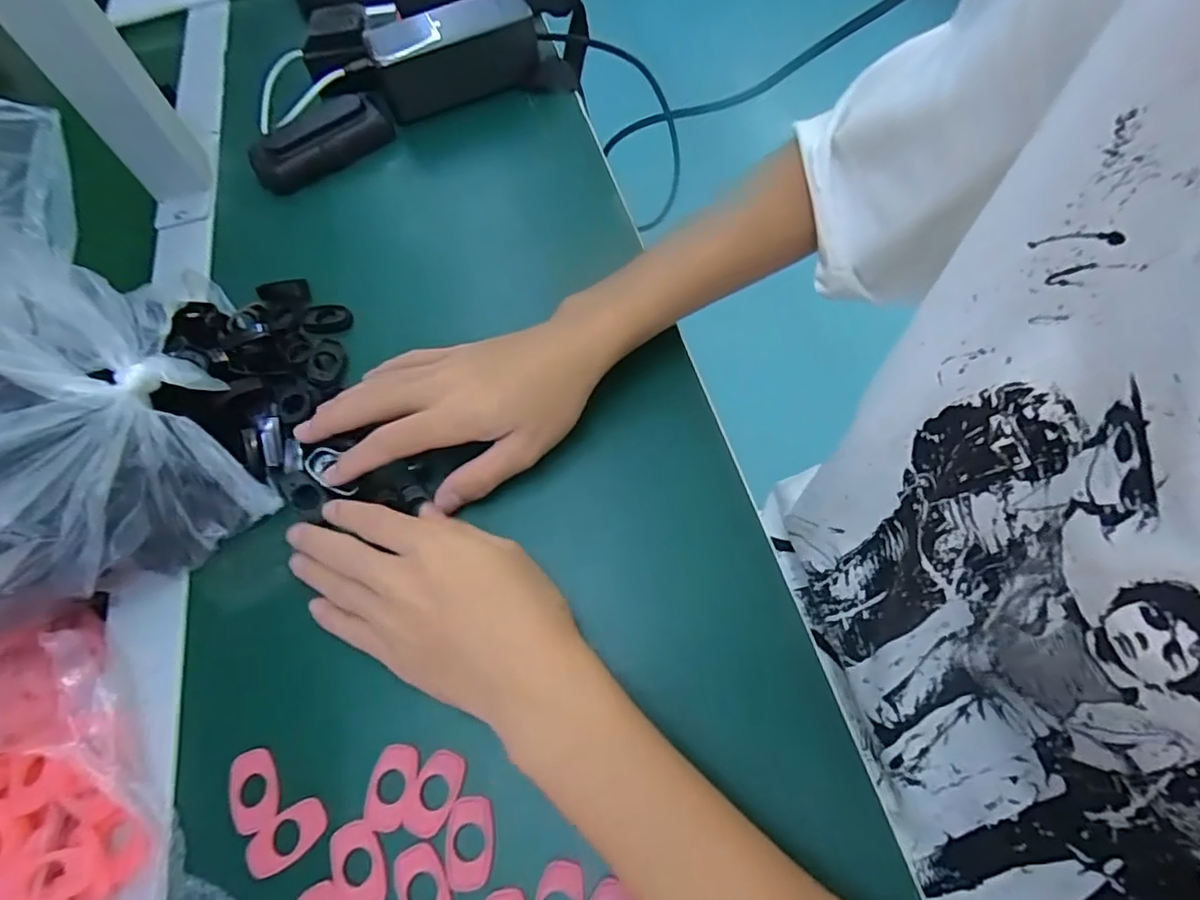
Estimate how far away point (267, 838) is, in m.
0.246
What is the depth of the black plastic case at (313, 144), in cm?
45.7
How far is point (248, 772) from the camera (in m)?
0.256
